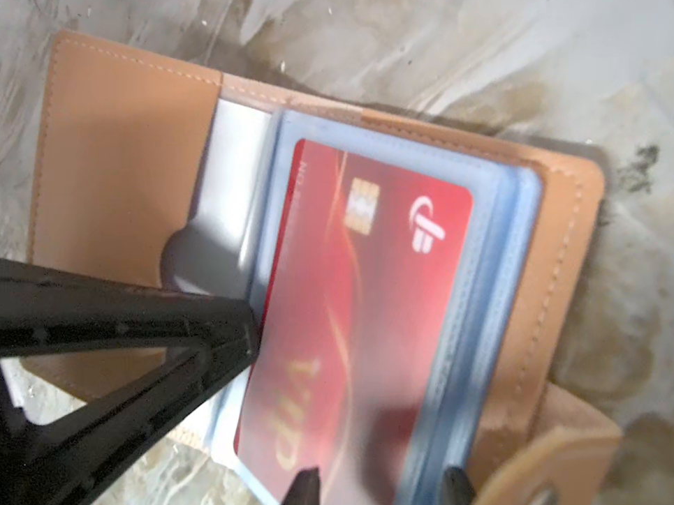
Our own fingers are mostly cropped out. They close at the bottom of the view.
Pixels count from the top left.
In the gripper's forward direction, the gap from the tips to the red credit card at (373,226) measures 29 mm.
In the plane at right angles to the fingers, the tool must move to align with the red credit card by 2 mm to the left and 43 mm up.
